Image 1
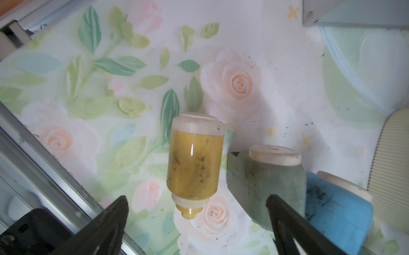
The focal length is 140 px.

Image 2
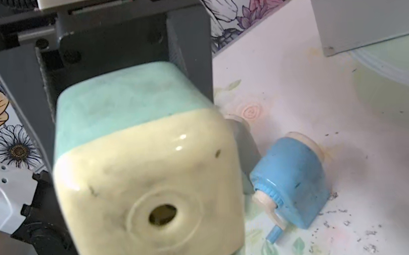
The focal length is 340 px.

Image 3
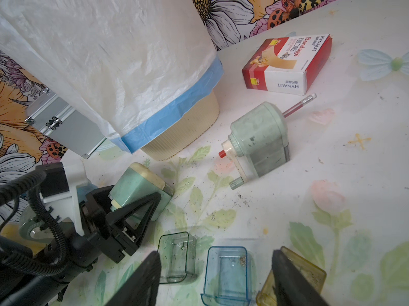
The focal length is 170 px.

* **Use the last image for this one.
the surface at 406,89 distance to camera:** 23.2 cm
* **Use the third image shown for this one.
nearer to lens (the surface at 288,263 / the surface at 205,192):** the surface at 288,263
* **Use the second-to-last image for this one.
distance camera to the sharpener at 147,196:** 8.9 cm
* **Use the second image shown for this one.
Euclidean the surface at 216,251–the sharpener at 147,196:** 3.3 cm
